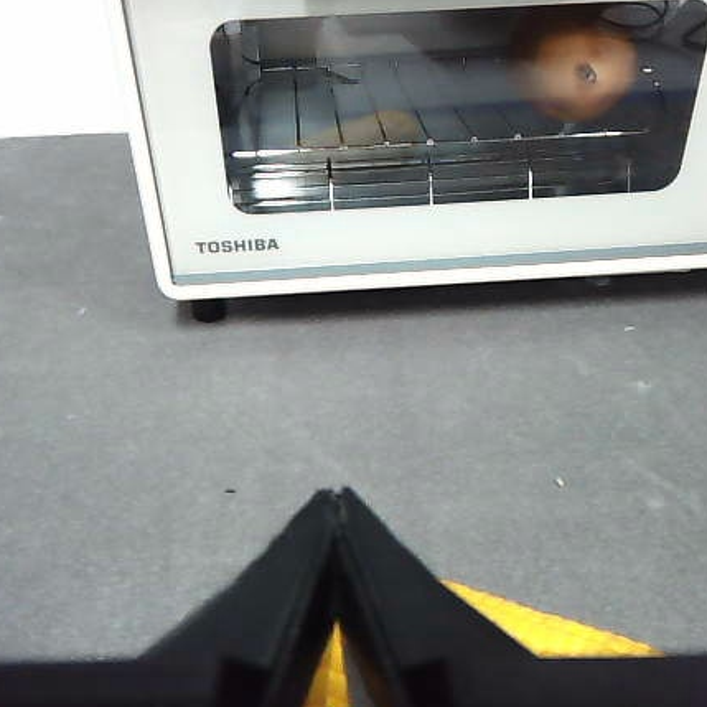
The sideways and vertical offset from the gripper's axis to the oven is 15.9 cm to the right and 3.0 cm up.
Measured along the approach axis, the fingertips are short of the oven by 27.3 cm.
